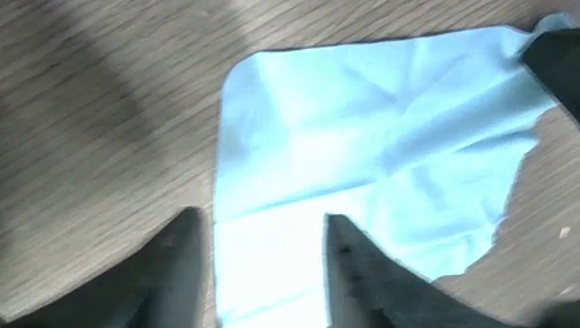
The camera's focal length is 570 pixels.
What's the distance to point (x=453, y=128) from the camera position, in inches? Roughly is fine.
roughly 8 inches
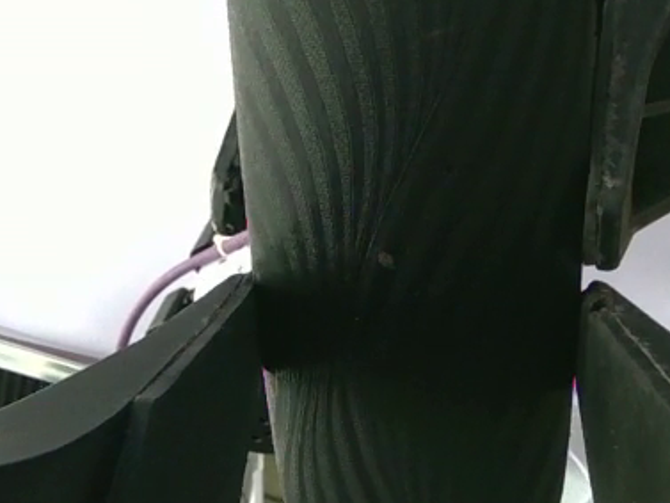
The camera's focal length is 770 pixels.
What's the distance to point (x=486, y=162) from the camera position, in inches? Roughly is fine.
roughly 5 inches
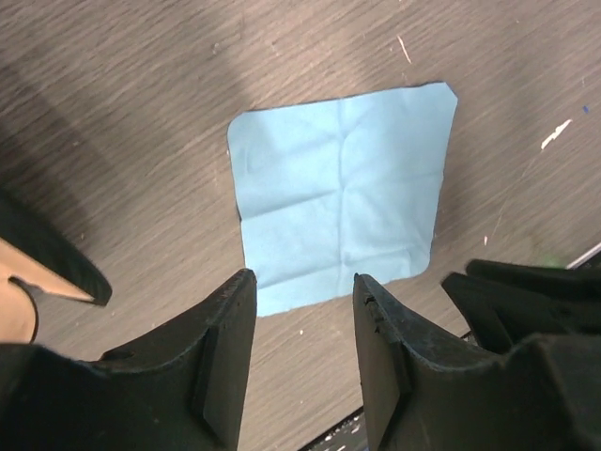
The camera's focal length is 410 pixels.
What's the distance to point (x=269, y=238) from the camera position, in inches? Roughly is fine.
roughly 9 inches
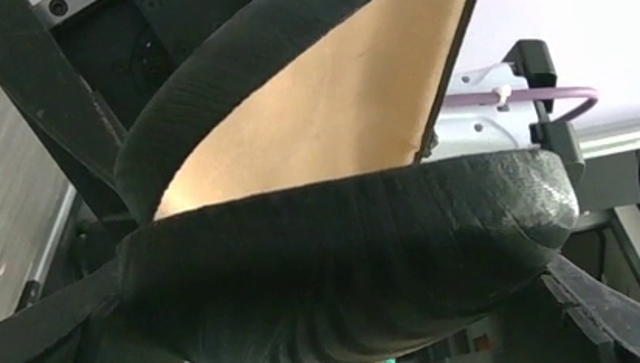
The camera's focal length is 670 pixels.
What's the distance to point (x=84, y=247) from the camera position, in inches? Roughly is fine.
roughly 22 inches
